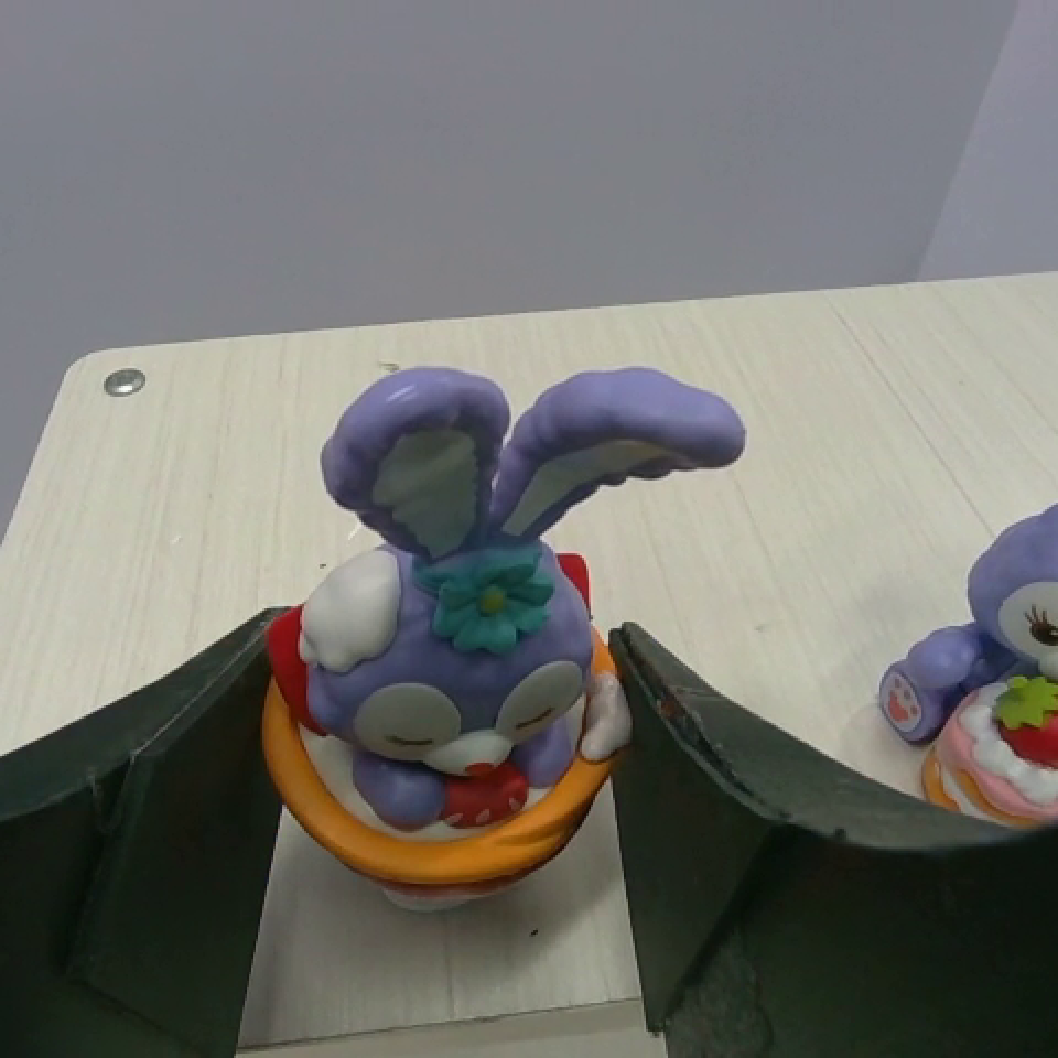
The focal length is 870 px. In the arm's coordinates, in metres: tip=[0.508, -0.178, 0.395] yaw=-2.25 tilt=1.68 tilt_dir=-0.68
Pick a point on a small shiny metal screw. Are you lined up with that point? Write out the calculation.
Small shiny metal screw: pixel (128, 380)
Where the gripper would land if lowered straight down: (460, 737)
Offset right in the picture ≈ -0.102 m
Offset up in the picture ≈ 0.120 m
Picture right, in the arm's axes = (cos(yaw), sin(yaw)) = (cos(-2.25), sin(-2.25)) = (-0.628, -0.778)
Picture up, in the arm's axes = (-sin(yaw), cos(yaw)) = (0.778, -0.628)
Move = offset right × picture right + offset up × picture up = -0.102 × (-0.628, -0.778) + 0.120 × (0.778, -0.628) = (0.157, 0.004) m
New position = tip + move = (0.508, -0.178) + (0.157, 0.004) = (0.665, -0.174) m
Length of the move = √(0.157² + 0.004²) = 0.157 m
Lined up (within 0.02 m)? 0.157 ≥ 0.02, so no
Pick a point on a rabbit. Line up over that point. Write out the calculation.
Rabbit: pixel (437, 655)
Where the gripper would land if lowered straight down: (460, 737)
Offset right in the picture ≈ 0.002 m
Offset up in the picture ≈ -0.031 m (measured parallel to the ground, though from here the point appears above the landing spot)
Picture right, in the arm's axes = (cos(yaw), sin(yaw)) = (cos(-2.25), sin(-2.25)) = (-0.628, -0.778)
Picture up, in the arm's axes = (-sin(yaw), cos(yaw)) = (0.778, -0.628)
Move = offset right × picture right + offset up × picture up = 0.002 × (-0.628, -0.778) + (-0.031) × (0.778, -0.628) = (-0.025, 0.018) m
New position = tip + move = (0.508, -0.178) + (-0.025, 0.018) = (0.483, -0.160) m
Length of the move = √((-0.025)² + 0.018²) = 0.031 m
Lined up already (within 0.02 m)? 0.031 ≥ 0.02, so no
